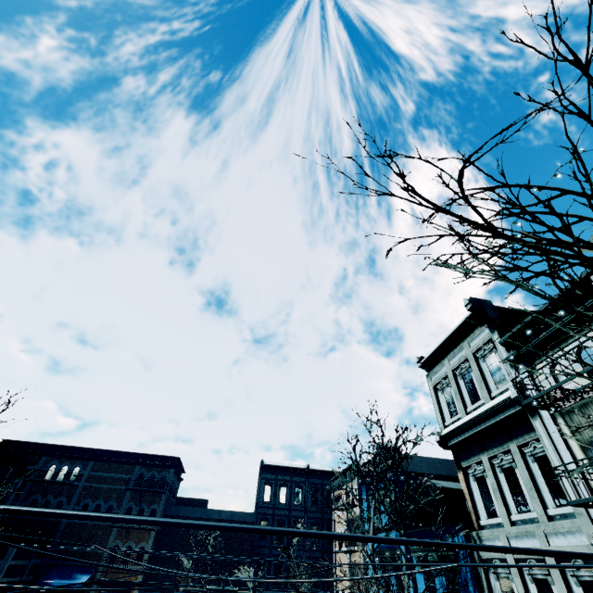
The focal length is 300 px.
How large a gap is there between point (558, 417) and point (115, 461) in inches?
1276

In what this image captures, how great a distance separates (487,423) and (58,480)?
1306 inches

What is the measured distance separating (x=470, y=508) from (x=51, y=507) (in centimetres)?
3097

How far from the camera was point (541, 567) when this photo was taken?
2492 mm

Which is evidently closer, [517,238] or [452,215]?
[517,238]

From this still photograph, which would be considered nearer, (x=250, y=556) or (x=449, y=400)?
(x=449, y=400)

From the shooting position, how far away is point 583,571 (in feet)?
25.7

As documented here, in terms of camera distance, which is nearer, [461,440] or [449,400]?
[461,440]

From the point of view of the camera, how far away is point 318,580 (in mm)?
3947

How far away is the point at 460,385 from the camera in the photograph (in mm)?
13664

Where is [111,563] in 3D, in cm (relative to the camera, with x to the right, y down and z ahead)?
(-1426, 2062, 2288)

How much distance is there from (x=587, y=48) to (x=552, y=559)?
40.5 feet

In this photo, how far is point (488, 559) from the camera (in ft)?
35.4

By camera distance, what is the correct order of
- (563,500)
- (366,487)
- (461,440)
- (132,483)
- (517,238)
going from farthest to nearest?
(132,483), (366,487), (461,440), (563,500), (517,238)

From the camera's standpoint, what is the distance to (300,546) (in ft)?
92.6

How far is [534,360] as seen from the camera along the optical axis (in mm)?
10312

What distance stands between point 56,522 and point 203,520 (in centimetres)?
1148

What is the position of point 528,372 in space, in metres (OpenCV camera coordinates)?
(8.08, 2.66, 10.32)

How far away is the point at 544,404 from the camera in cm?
897

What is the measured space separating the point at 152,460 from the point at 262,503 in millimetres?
11669

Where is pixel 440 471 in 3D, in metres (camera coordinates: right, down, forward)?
(8.87, 10.75, 18.25)

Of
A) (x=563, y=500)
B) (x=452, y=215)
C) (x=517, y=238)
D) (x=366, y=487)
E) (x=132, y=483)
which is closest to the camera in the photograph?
(x=517, y=238)

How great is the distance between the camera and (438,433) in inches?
546
